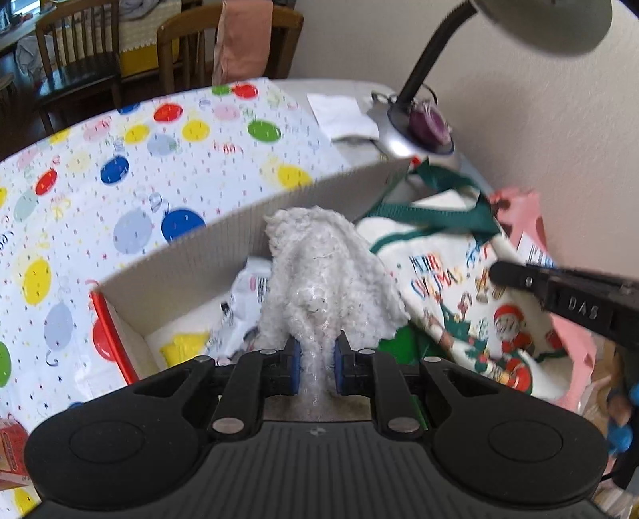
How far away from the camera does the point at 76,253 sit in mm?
234

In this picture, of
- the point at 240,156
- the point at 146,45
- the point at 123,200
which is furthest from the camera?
the point at 146,45

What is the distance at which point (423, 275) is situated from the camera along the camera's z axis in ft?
0.617

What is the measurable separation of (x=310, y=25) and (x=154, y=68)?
3.805 feet

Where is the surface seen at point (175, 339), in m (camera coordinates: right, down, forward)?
(-0.112, 0.058, 0.214)

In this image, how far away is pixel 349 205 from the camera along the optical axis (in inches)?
10.62

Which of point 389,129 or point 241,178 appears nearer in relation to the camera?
point 241,178

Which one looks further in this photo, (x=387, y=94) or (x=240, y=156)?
(x=387, y=94)

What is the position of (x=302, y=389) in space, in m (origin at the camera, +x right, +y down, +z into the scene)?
(-0.006, 0.053, 0.119)

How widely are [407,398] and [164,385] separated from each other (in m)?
0.070

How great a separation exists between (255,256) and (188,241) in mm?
75

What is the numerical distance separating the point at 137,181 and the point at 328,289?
280 millimetres

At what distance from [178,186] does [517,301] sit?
1.127ft

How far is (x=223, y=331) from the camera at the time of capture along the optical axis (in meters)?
0.210

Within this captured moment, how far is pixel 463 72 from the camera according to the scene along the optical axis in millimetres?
449

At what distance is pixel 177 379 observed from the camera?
81 mm

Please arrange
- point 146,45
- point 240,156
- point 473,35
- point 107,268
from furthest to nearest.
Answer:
1. point 146,45
2. point 473,35
3. point 240,156
4. point 107,268

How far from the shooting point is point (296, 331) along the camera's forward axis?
13.0 centimetres

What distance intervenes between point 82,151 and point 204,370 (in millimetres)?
389

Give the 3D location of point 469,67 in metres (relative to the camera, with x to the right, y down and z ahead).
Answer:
(0.298, -0.388, 0.433)

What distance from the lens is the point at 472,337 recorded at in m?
0.179

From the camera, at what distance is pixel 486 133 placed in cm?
47.8

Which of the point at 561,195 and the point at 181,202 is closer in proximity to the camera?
the point at 181,202
